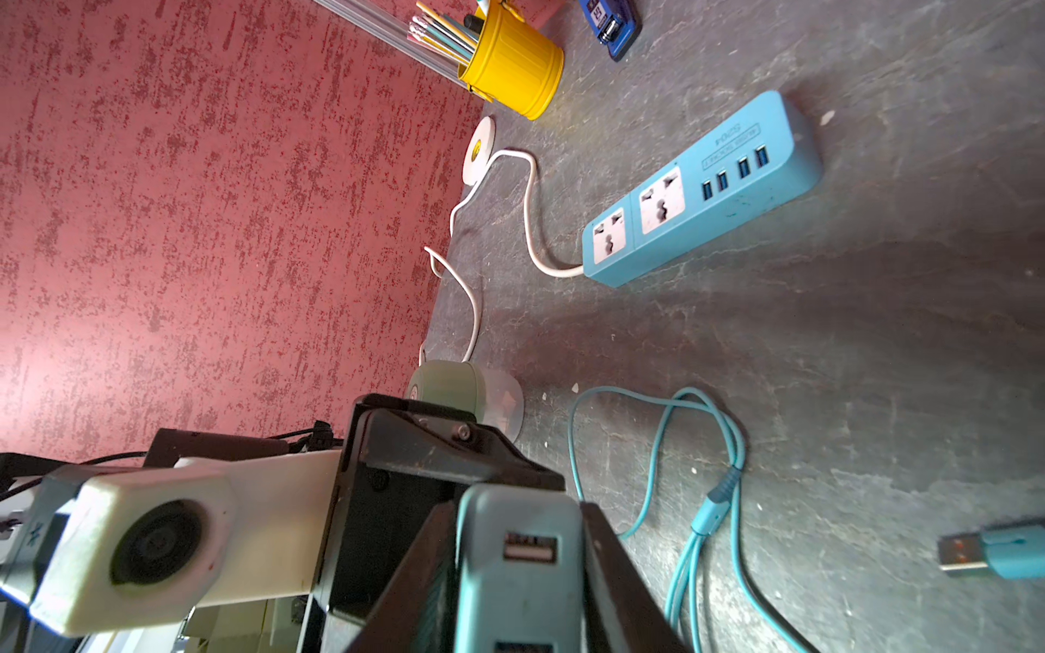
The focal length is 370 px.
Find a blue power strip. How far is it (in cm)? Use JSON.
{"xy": [752, 164], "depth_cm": 20.1}
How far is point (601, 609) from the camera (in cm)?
7.1
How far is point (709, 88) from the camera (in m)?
0.274
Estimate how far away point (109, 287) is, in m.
0.597
